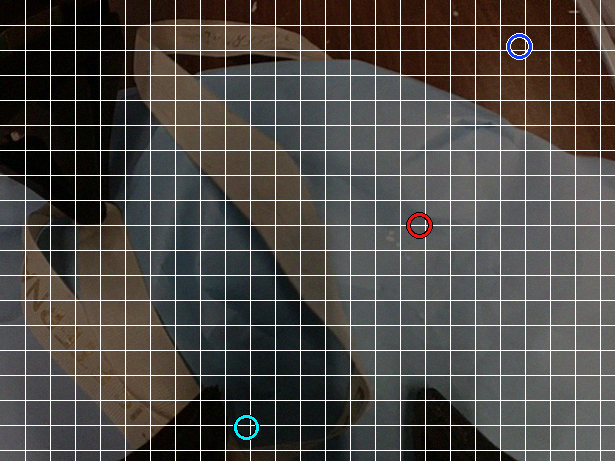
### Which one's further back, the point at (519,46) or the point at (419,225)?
The point at (519,46)

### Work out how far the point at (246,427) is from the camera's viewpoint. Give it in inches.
3.9 inches

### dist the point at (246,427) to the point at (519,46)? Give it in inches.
7.9 inches

